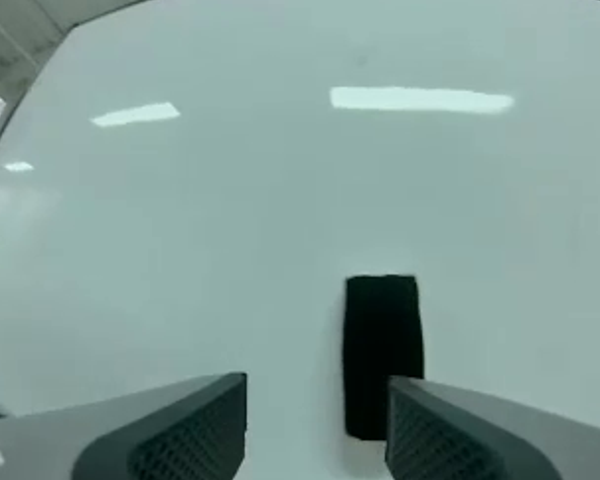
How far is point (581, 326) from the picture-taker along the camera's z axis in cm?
17.1

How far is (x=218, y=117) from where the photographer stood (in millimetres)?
297

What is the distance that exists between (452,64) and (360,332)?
0.905 ft

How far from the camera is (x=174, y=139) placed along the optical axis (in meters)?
0.302

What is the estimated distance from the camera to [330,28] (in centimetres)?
30.3

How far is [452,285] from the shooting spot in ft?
0.673

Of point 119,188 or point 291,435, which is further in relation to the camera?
point 119,188

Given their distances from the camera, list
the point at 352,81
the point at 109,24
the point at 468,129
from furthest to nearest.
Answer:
the point at 109,24 > the point at 352,81 > the point at 468,129

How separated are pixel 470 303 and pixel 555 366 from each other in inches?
3.38

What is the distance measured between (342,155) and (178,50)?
286mm

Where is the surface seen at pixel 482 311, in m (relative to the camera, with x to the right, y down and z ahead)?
(0.135, 0.053, 0.195)

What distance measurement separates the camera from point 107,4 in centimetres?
139.5

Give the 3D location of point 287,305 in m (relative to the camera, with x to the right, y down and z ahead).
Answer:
(-0.010, 0.051, 0.228)

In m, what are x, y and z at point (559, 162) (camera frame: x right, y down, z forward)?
(0.230, -0.070, 0.208)

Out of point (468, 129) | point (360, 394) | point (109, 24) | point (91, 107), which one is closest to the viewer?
point (360, 394)

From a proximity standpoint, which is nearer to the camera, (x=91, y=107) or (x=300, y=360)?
(x=300, y=360)

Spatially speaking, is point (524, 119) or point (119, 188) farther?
point (119, 188)

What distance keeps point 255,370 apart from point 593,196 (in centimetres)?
32.4

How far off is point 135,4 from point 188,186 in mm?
448

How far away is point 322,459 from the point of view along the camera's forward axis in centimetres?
19.0

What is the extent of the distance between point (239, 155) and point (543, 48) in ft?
1.169

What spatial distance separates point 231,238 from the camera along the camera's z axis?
0.833 ft

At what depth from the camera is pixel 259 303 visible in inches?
9.18
